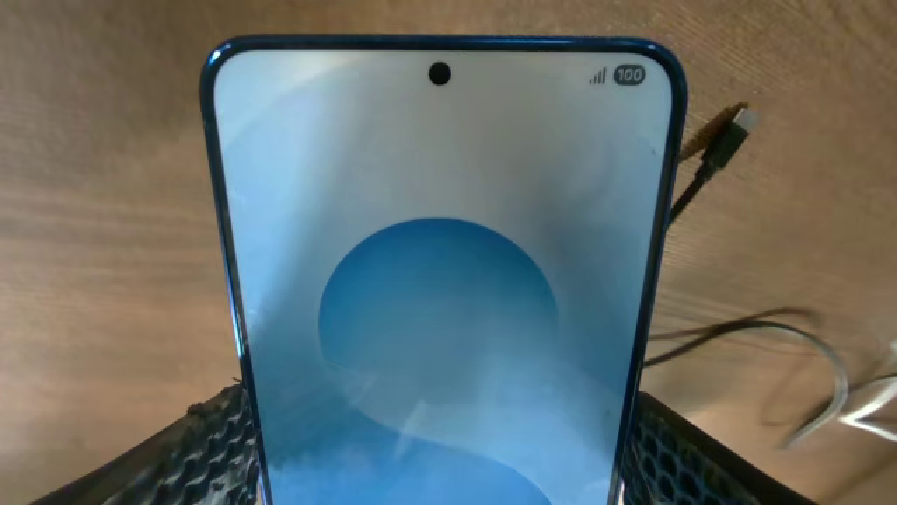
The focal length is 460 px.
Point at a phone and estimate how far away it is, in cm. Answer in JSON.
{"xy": [443, 167], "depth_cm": 7.4}
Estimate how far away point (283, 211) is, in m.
0.076
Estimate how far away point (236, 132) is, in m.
0.073
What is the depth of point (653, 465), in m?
0.082
